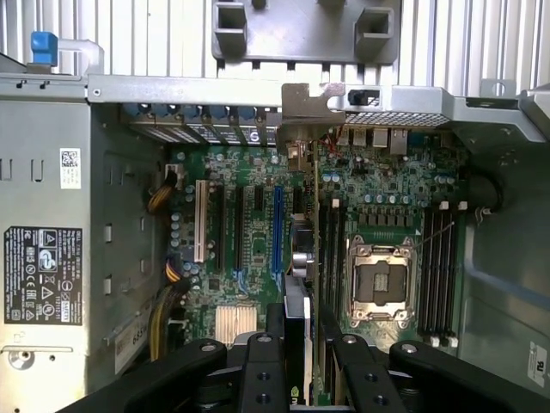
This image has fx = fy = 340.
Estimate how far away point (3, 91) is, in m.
0.210
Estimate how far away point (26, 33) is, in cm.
36.4
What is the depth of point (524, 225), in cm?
28.5
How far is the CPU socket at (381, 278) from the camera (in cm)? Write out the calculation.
Actual size ≈ 8.2 cm
Edge pixels: (380, 320), (382, 245)
Apparent size = √((382 − 380)² + (320 − 245)²) = 75 px
Depth = focal length × actual size / apparent size = 340 × 8.2 / 75 = 37.2 cm
